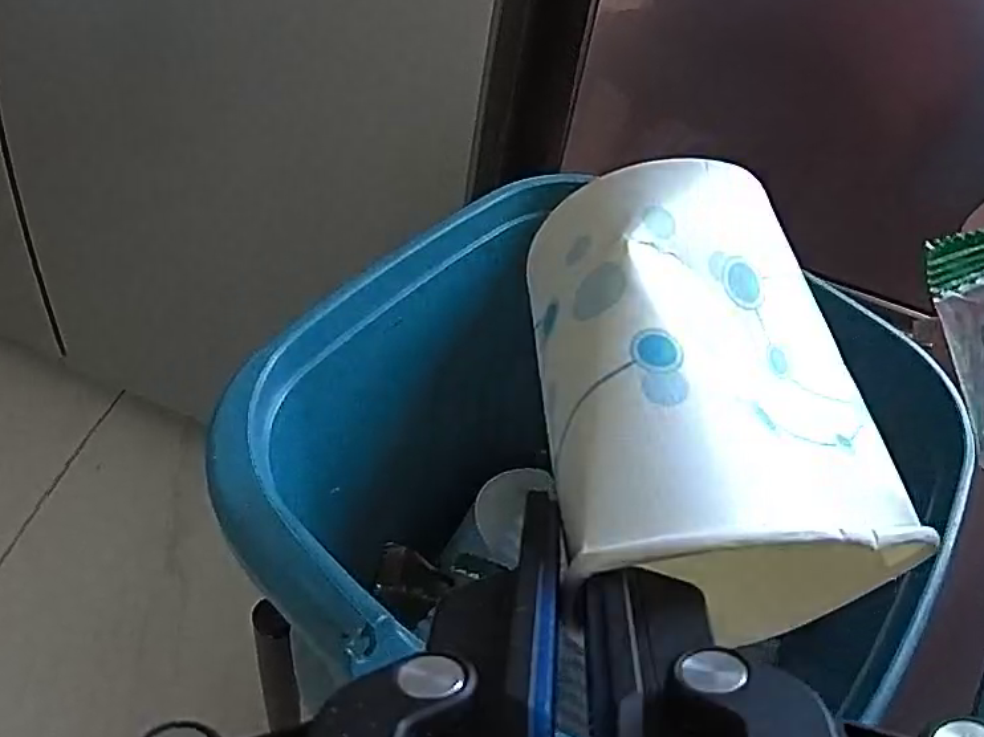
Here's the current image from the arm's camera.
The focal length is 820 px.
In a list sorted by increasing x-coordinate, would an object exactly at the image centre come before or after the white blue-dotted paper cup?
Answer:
before
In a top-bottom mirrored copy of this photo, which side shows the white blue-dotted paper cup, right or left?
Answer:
right
